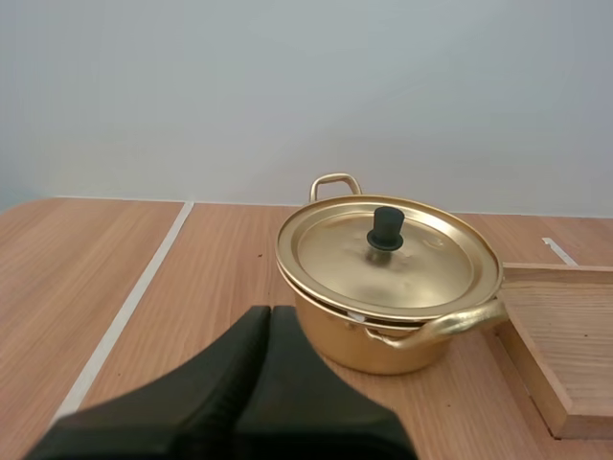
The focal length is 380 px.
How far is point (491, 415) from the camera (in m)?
0.248
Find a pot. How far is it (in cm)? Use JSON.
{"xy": [383, 331], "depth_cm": 22.5}
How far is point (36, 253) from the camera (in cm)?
38.3
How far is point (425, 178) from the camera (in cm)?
47.8
